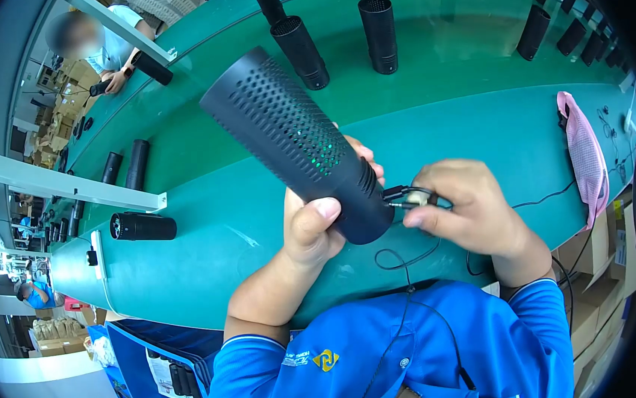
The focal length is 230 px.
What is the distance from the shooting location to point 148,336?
52.8 centimetres

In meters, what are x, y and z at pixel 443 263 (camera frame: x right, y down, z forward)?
(0.210, 0.106, 0.332)

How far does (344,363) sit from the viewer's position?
186 mm

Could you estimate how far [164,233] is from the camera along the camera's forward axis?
0.441m

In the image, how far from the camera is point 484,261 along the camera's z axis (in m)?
0.306

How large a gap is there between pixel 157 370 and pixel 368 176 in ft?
3.814

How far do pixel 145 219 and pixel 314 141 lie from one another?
44.2cm

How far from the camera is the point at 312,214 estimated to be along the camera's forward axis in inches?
5.95

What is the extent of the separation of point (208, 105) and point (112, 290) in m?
0.865

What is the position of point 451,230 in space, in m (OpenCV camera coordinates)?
(0.106, 0.025, 0.160)

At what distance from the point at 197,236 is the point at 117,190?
11.00 inches

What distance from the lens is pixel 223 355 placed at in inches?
8.97

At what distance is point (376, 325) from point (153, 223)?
1.546ft

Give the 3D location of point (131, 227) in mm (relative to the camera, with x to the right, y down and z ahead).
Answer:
(-360, 58, 339)

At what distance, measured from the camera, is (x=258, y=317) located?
277 millimetres

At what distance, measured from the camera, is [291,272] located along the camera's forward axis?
230 mm

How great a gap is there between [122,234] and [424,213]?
0.479 metres

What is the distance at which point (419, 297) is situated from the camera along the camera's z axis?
25.0 centimetres
